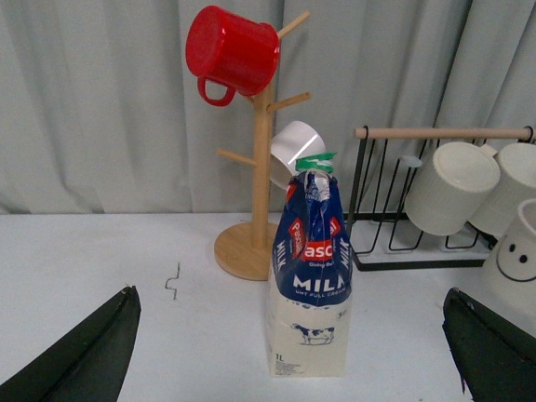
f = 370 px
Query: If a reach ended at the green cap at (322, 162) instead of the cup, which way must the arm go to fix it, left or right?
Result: Left.
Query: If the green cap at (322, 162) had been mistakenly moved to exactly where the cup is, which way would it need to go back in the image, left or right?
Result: Right.
